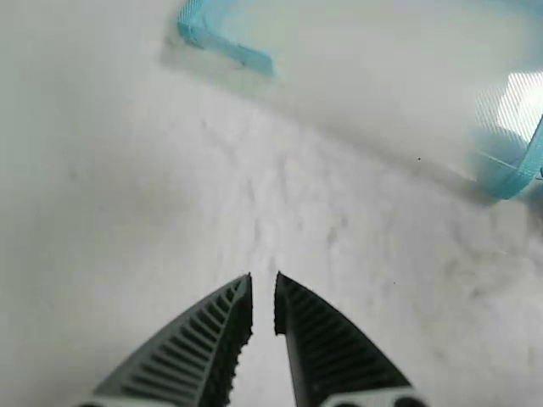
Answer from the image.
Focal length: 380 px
**Question:** Give me the depth of the surface at (x=18, y=179).
a: 133 millimetres b: 76 millimetres c: 409 millimetres d: 233 millimetres
**Answer:** d

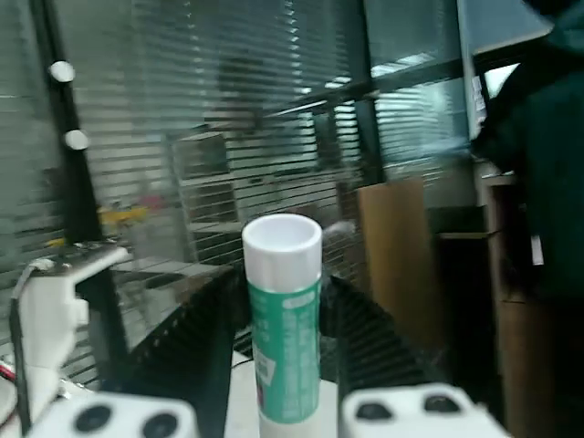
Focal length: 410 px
**Question:** Give me the depth of the surface at (x=147, y=99).
a: 546 millimetres b: 802 millimetres
**Answer:** b

